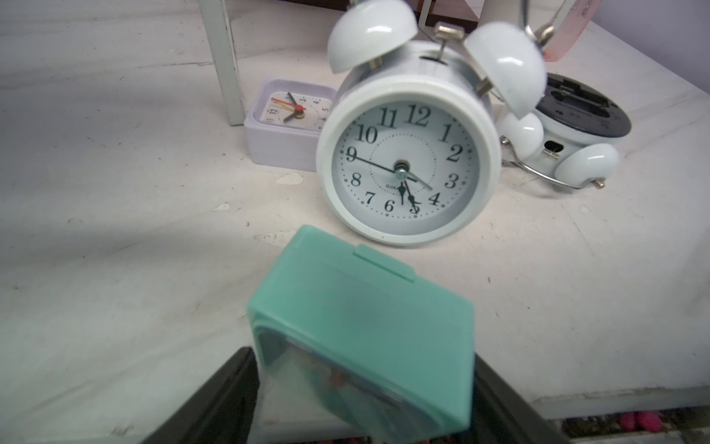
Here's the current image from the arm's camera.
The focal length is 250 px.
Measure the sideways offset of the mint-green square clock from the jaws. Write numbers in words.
Right three millimetres
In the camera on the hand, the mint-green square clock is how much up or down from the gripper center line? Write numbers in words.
Up thirty-three millimetres
